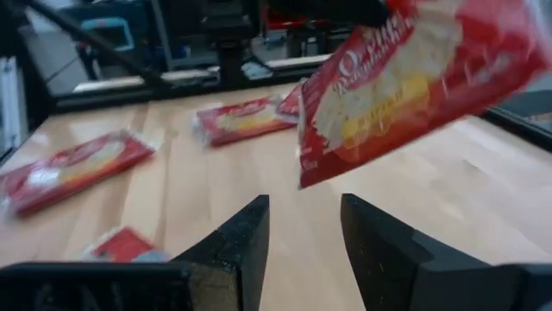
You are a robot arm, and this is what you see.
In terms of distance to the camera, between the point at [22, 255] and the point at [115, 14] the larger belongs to the point at [115, 14].
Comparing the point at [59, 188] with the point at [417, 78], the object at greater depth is the point at [59, 188].
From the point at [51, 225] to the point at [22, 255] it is 1.5 inches.
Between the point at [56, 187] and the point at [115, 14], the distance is 87.1 inches.
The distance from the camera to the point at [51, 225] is 11.5 inches.
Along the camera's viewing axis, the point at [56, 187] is 12.7 inches out.
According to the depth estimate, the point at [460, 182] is 12.7 inches from the camera.
